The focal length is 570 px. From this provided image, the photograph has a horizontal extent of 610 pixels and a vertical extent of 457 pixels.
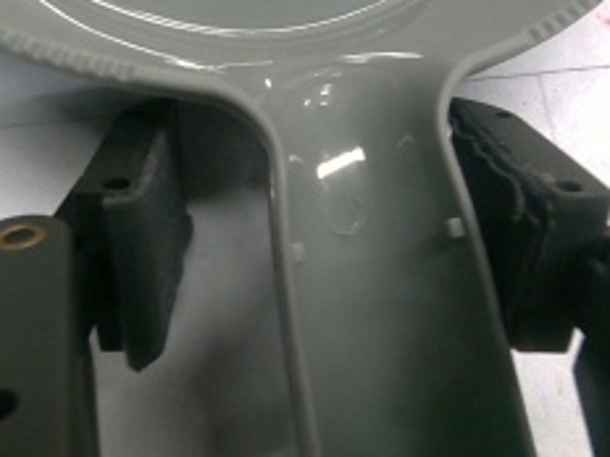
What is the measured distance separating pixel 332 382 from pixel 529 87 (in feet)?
0.27

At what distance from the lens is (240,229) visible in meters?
0.11

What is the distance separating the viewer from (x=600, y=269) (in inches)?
2.71

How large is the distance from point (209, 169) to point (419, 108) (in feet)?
0.13

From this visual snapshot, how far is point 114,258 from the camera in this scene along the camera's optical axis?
68 mm

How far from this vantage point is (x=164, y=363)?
0.10 m

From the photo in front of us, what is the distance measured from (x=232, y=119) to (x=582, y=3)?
6.1 centimetres

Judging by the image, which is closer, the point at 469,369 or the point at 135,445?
the point at 469,369

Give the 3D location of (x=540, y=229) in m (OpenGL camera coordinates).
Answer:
(0.028, 0.000, -0.069)

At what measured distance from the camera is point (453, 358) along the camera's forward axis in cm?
7.2

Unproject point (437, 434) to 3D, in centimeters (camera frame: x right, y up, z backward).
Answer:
(1.5, -2.4, -6.8)

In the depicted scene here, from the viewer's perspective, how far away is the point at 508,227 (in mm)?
74

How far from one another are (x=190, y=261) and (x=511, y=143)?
0.190 feet

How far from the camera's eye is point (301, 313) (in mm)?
74

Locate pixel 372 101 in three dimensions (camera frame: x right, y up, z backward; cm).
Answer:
(1.0, 2.0, -8.7)

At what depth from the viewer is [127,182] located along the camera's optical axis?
6.8cm

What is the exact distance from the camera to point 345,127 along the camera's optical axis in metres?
0.09

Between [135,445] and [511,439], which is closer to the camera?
[511,439]

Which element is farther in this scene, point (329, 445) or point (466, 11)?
point (466, 11)

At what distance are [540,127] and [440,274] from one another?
0.205ft

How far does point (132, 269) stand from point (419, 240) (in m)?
0.04
